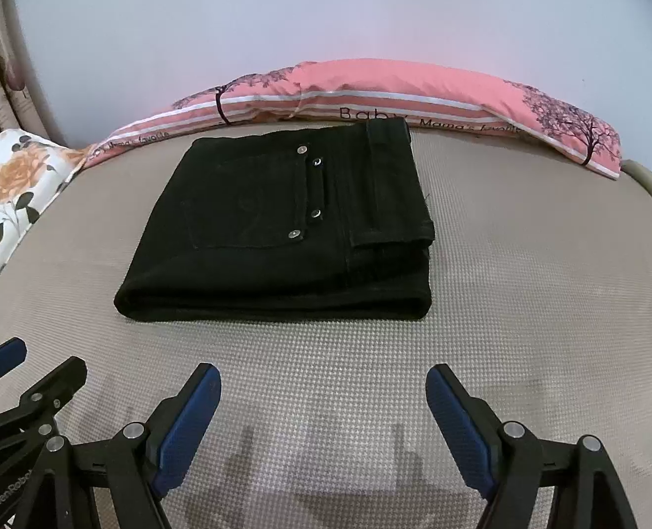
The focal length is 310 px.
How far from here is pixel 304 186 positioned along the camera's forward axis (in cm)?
25.6

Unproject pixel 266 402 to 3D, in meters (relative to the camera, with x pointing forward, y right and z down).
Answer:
(0.179, -0.038, 0.088)

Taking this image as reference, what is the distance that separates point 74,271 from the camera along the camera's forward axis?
28.3 cm

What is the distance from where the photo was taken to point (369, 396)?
0.18 metres

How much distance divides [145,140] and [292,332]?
0.50m

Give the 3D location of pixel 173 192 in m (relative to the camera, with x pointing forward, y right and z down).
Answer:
(0.284, -0.158, -0.077)

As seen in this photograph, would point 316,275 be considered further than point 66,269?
No

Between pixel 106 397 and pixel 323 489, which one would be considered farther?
pixel 106 397

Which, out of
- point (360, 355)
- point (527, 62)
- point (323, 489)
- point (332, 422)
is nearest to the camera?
point (323, 489)

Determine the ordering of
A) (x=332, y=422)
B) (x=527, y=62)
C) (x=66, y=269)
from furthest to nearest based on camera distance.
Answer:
(x=527, y=62)
(x=66, y=269)
(x=332, y=422)

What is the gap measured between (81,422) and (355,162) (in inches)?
12.83

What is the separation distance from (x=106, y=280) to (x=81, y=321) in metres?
0.05

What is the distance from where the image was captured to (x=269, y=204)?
0.26 m

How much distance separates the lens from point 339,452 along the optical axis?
0.506ft

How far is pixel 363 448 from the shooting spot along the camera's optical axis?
0.15 metres

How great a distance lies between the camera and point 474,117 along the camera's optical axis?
0.35 meters

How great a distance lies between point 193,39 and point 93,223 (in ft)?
1.49

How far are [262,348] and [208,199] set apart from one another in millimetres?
154

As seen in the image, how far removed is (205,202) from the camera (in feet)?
0.89

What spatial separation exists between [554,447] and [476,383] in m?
0.12

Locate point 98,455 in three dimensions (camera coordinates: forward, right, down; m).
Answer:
(0.056, -0.065, 0.053)

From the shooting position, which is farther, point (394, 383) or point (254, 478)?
point (394, 383)

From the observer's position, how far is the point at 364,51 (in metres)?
0.47
